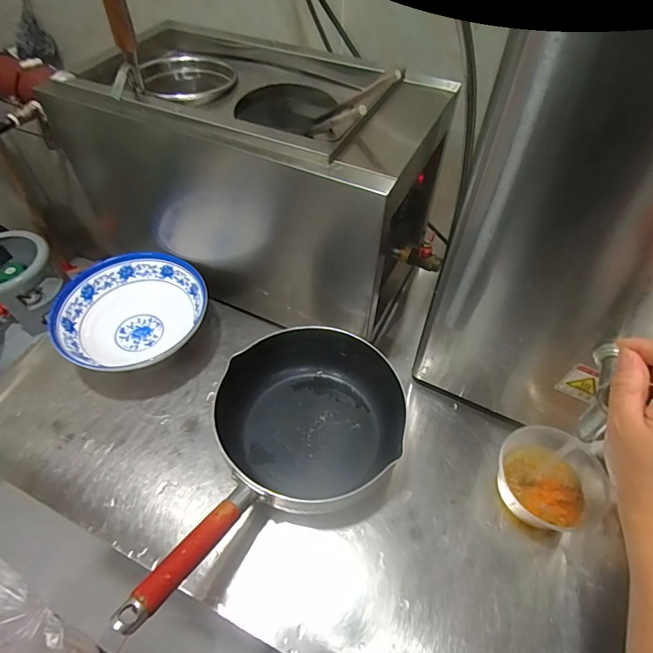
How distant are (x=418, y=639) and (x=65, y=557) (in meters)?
1.032

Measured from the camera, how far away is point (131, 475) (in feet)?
1.725

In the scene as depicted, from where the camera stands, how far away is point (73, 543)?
43.81 inches

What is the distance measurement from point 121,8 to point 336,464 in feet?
1.800

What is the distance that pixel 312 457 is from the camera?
0.541 metres

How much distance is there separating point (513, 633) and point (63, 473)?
526 millimetres

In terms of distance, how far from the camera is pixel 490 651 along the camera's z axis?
1.398ft

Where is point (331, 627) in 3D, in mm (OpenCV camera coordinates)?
(5, 304, 442)

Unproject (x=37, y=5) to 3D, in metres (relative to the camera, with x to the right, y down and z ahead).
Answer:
(-0.671, -0.745, 1.015)

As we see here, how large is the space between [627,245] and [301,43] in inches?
25.95

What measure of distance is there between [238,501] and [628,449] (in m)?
0.337

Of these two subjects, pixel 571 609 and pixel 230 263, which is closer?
pixel 571 609

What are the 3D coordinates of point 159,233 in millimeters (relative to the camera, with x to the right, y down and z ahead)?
(-262, -146, 687)

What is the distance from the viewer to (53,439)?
0.552m

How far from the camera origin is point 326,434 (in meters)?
0.562

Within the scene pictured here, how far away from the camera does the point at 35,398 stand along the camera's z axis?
595mm

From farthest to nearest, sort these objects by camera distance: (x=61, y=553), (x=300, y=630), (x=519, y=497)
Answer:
1. (x=61, y=553)
2. (x=519, y=497)
3. (x=300, y=630)

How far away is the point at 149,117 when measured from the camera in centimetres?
49.1

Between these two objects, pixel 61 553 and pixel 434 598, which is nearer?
pixel 434 598

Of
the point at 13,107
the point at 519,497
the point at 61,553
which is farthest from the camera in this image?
the point at 61,553

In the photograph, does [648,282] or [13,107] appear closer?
[648,282]

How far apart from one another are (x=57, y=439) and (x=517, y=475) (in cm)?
56.6

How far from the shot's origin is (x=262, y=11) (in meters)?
0.785
